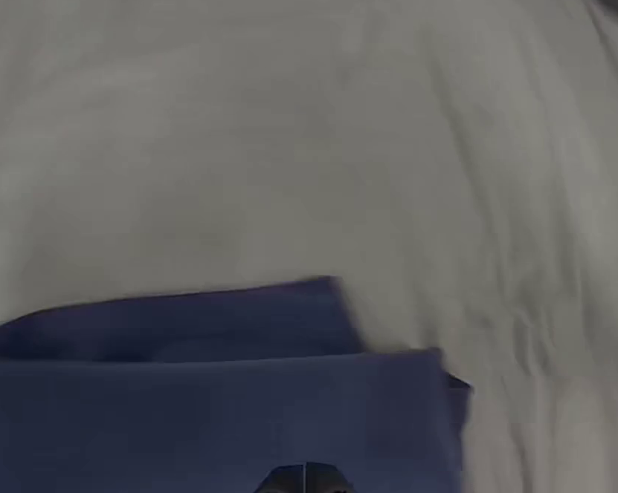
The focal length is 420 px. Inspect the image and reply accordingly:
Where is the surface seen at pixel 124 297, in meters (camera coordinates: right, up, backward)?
(-0.080, -0.021, -0.171)

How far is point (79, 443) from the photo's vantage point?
14.0 centimetres

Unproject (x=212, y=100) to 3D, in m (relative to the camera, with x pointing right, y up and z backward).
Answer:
(-0.054, 0.084, -0.229)

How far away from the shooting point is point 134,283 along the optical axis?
17.4 centimetres

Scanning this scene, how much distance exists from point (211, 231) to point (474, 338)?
0.166 meters

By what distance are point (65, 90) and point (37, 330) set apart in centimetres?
12.9

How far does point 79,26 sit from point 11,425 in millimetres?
225

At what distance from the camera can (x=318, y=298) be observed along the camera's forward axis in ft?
0.679

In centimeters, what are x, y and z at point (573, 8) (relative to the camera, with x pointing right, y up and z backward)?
(52.4, 48.5, -65.9)

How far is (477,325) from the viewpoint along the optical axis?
0.246m

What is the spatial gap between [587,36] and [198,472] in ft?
2.810

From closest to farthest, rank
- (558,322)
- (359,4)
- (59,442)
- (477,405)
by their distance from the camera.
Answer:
(59,442) → (477,405) → (558,322) → (359,4)

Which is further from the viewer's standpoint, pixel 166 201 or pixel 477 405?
pixel 477 405

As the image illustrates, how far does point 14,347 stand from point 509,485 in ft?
0.911

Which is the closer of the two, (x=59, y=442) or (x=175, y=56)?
(x=59, y=442)

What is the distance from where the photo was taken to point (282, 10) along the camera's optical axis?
29.0 centimetres

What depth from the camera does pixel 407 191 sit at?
264 millimetres

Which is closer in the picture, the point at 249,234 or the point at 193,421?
the point at 193,421

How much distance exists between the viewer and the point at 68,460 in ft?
0.445

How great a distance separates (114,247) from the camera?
0.577ft

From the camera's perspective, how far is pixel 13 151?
0.170 metres

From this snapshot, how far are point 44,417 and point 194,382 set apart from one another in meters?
0.065

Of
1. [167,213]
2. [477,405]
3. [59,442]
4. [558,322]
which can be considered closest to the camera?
[59,442]
